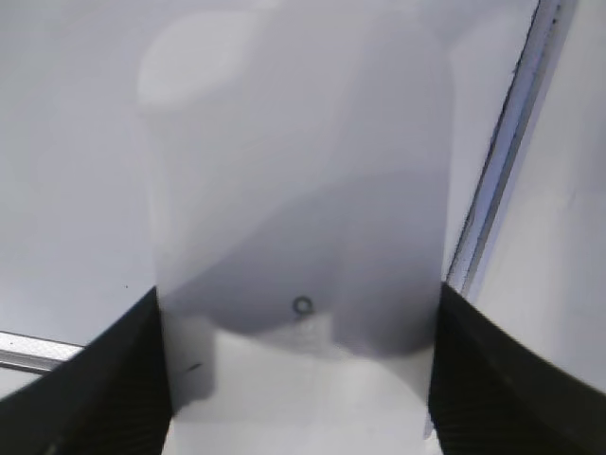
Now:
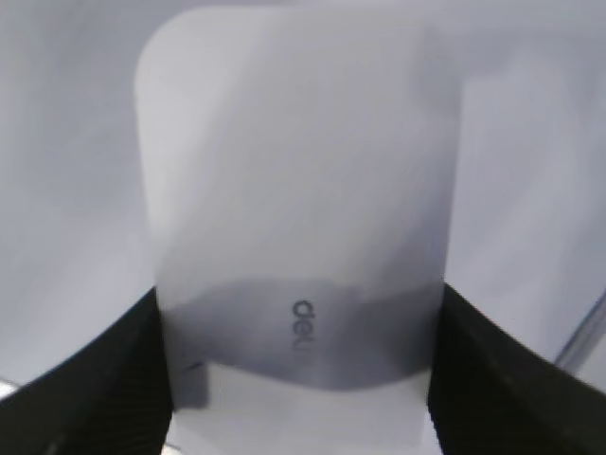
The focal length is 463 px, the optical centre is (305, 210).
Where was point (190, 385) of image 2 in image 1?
moved
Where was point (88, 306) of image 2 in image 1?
out of view
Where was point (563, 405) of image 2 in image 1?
on the gripper
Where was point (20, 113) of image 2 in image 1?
out of view
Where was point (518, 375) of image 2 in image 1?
on the gripper
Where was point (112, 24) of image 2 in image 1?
out of view
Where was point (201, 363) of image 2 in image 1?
moved
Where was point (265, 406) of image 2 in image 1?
out of view
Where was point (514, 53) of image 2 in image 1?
out of view
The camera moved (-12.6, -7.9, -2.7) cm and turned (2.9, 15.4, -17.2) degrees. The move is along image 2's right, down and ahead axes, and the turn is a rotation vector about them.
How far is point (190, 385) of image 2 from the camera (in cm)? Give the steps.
Match in image 1: it moved, so can't triangulate
Depth by eye ~ 10.6 cm
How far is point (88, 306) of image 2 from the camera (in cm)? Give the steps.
Match in image 1: out of view, so can't triangulate
Depth by eye ~ 21.1 cm
